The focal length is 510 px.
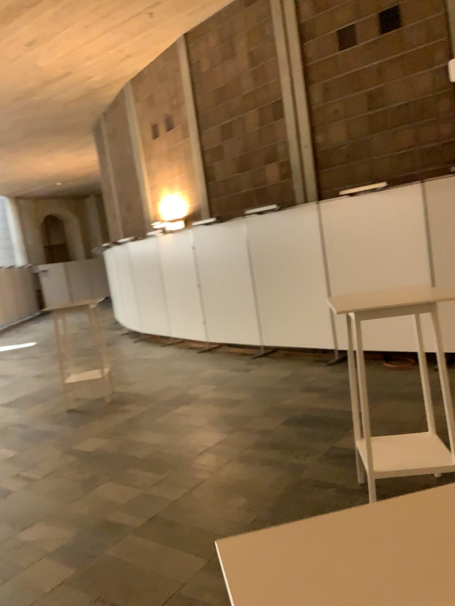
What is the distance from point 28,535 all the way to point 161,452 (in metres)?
1.20

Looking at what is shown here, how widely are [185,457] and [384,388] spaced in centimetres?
203

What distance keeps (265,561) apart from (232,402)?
4406 mm

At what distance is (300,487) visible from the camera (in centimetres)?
318

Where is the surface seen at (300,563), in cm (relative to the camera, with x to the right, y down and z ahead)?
(9, 33, 63)

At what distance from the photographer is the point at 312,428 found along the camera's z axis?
13.4 ft

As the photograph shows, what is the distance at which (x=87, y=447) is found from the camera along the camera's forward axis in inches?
172

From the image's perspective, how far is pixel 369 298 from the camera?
2816 millimetres

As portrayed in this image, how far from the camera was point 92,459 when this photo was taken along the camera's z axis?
410 centimetres

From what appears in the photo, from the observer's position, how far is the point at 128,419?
16.2 feet

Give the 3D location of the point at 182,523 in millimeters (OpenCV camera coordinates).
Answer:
(-256, 1320, 2963)

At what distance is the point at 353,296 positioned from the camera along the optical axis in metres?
2.86

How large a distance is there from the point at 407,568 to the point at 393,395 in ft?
13.7

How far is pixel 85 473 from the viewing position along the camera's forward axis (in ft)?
12.6

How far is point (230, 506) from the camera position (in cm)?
309

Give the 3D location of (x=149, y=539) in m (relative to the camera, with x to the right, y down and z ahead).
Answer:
(-0.43, 1.36, 2.83)
